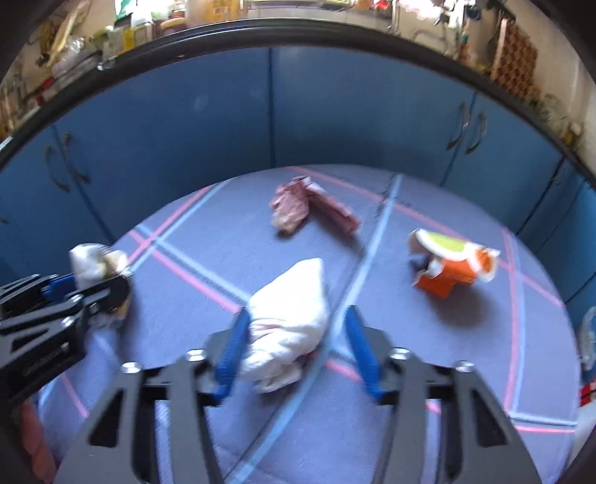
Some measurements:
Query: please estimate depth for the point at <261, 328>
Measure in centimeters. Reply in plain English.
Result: Along the camera's viewing axis, the point at <261, 328> is 10.7 cm out.
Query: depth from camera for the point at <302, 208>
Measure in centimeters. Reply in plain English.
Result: Seen from the camera, the point at <302, 208> lies at a depth of 18.8 cm.
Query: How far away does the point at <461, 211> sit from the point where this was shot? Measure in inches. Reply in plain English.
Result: From the viewpoint of this photo, the point at <461, 211> is 8.4 in away.
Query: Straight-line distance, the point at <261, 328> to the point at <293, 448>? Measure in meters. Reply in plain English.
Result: The point at <293, 448> lies at a distance from the point at <261, 328> of about 0.073 m.
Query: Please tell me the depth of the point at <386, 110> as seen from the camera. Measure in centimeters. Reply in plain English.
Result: The z-distance from the camera to the point at <386, 110> is 28.7 cm.
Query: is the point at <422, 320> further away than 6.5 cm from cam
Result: Yes.
